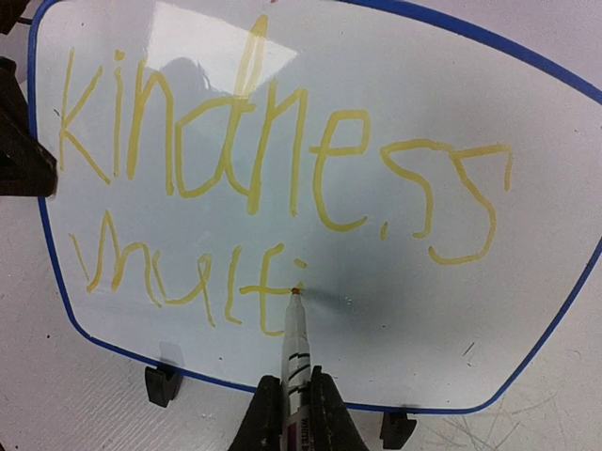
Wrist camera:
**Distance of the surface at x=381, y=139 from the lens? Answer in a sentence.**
The surface at x=381, y=139 lies at roughly 10.8 cm from the camera.

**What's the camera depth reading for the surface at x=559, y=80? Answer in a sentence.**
The depth at the surface at x=559, y=80 is 8.6 cm.

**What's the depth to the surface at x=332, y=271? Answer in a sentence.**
Along the camera's viewing axis, the surface at x=332, y=271 is 13.5 cm out.

